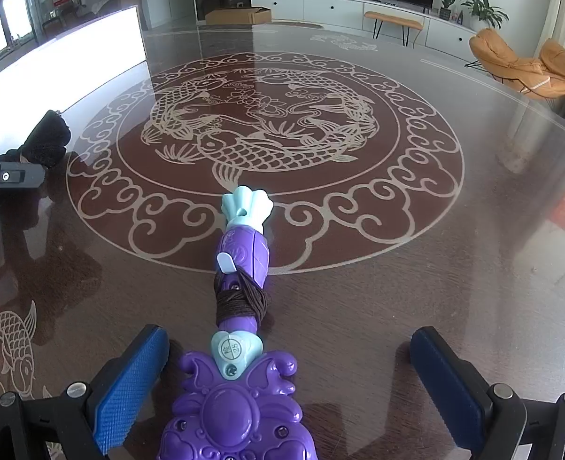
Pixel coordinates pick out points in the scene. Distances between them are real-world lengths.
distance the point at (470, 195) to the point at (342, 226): 10.2 centimetres
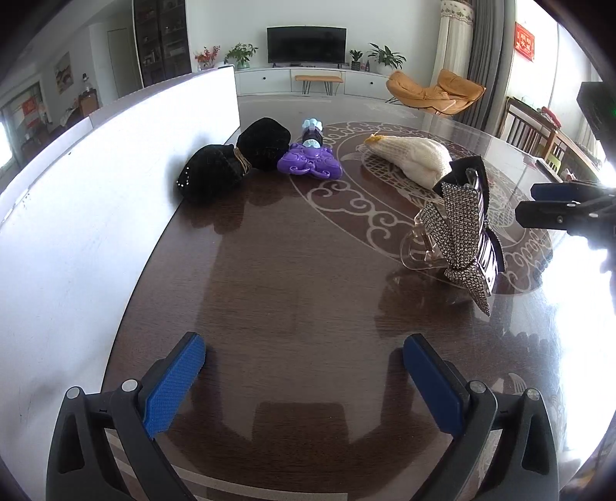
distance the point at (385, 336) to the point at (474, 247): 6.8 centimetres
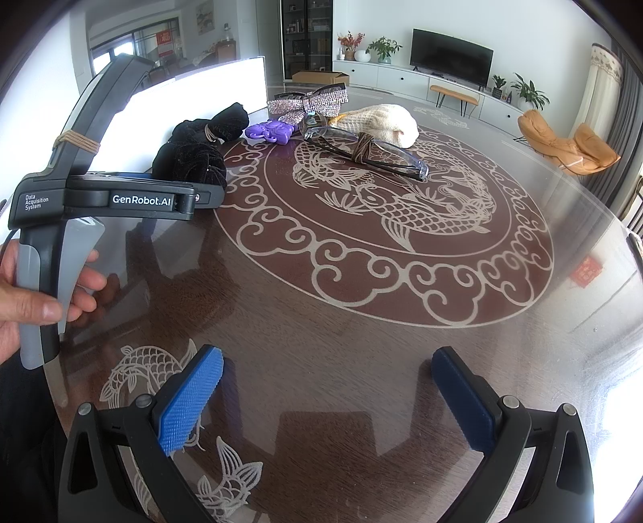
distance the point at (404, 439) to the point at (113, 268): 23.5 centimetres
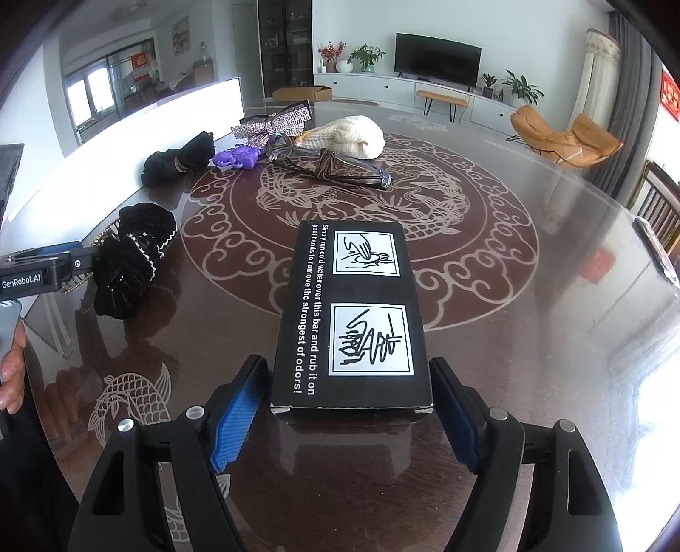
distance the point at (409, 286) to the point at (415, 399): 4.9 centimetres
